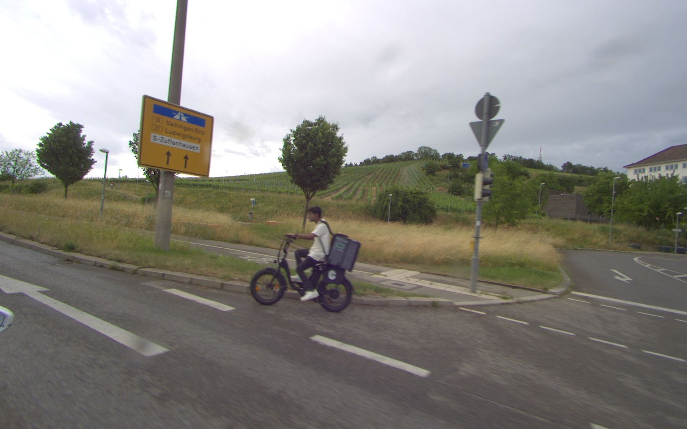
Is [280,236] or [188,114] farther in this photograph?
[280,236]

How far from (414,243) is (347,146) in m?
6.81

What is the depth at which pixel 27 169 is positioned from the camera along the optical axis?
3773 centimetres

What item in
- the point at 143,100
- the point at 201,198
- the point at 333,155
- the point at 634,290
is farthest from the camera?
the point at 201,198

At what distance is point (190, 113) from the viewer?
1011 centimetres

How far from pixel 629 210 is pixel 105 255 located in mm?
52240

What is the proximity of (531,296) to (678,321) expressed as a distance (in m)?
2.96

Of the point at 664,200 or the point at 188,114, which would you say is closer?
the point at 188,114

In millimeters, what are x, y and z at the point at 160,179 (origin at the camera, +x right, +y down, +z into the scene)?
(-12879, -2991, 24651)

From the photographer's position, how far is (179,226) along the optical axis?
1733cm

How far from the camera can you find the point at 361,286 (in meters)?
7.40

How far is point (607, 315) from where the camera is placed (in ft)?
25.1

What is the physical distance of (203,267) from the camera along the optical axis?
24.4 feet

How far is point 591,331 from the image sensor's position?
6.19 m

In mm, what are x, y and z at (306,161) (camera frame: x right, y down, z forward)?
(-1863, -2876, 16852)

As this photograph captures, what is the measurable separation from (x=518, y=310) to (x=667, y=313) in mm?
4543

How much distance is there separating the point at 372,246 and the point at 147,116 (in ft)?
26.2

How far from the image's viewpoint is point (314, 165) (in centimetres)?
1705

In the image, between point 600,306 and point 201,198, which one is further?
point 201,198

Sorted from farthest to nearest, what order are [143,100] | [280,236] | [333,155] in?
[280,236] > [333,155] > [143,100]

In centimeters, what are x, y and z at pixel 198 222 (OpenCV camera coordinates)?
(-779, -8, 1878)

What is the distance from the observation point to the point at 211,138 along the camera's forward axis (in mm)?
10642

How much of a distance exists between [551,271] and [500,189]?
15.0m
